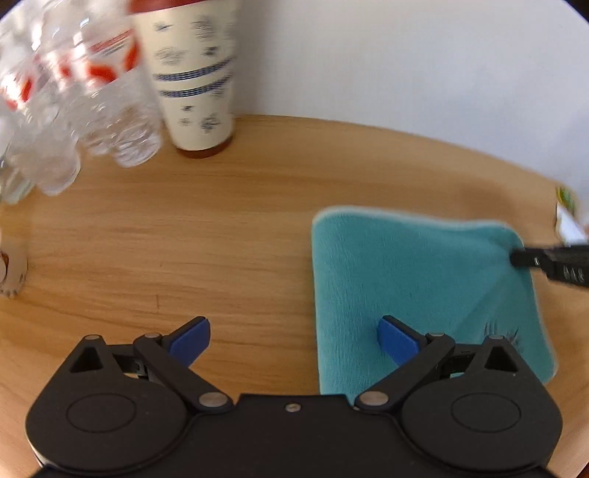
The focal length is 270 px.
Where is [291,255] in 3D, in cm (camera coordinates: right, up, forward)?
(-0.2, -0.7, 21.6)

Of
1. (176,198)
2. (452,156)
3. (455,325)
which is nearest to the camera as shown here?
(455,325)

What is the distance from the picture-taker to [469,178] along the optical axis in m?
0.27

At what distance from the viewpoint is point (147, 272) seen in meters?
0.20

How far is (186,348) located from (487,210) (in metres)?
0.31

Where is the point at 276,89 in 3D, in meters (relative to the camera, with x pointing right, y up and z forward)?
(-0.019, 0.172, 0.264)

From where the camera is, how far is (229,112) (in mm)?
243

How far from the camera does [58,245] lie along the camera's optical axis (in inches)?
8.17

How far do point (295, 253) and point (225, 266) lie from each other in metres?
0.06

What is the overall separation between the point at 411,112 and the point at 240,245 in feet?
0.82

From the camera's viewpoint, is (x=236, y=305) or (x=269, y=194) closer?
(x=236, y=305)

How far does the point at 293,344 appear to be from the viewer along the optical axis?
18.6 cm

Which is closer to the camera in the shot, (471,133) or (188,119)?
(188,119)

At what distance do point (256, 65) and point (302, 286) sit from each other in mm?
224

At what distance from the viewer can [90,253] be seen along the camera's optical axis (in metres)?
0.21

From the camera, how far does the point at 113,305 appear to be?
18.7cm

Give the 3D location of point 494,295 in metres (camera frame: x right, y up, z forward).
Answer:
(0.174, -0.042, 0.188)

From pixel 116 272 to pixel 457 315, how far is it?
0.915 ft

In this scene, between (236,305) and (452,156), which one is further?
(452,156)

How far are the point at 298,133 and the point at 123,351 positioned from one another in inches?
10.49

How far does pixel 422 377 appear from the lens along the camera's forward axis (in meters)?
0.06

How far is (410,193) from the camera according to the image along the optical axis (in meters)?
0.25

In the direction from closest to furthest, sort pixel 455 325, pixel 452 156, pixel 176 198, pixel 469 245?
pixel 455 325 → pixel 469 245 → pixel 176 198 → pixel 452 156
